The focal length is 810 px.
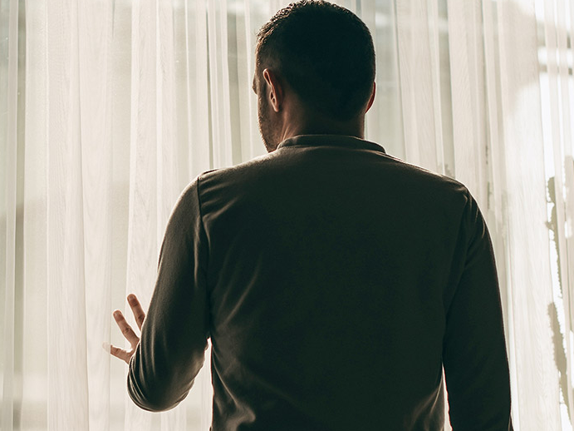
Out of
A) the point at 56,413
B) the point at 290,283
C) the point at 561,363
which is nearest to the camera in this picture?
the point at 290,283

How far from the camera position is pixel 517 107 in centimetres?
210

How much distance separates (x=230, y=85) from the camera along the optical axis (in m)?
1.93

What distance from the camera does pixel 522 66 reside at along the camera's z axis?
6.98 ft

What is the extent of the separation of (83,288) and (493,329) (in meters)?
0.96

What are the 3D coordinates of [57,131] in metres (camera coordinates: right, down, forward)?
(-0.51, -0.19, 1.75)

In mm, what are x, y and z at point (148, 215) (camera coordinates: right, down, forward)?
(-310, -1, 1781)

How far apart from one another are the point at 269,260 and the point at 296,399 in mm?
158

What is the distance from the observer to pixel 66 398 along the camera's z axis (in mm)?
1653

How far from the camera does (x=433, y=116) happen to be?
6.60 ft

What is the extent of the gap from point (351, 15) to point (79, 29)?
0.96 m

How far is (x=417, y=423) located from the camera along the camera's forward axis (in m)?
0.95

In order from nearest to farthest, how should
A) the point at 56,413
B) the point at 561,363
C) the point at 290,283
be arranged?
the point at 290,283 < the point at 56,413 < the point at 561,363

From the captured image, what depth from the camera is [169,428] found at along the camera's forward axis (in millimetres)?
1719

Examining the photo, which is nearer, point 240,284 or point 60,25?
point 240,284

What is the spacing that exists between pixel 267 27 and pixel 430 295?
400mm

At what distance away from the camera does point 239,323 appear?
926mm

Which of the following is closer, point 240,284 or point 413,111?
point 240,284

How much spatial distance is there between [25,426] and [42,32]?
88 centimetres

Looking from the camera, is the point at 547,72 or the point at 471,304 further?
the point at 547,72

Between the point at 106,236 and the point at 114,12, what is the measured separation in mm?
537

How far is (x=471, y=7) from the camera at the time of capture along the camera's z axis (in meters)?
2.11

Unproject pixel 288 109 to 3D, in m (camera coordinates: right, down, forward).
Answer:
(0.00, -0.13, 1.04)
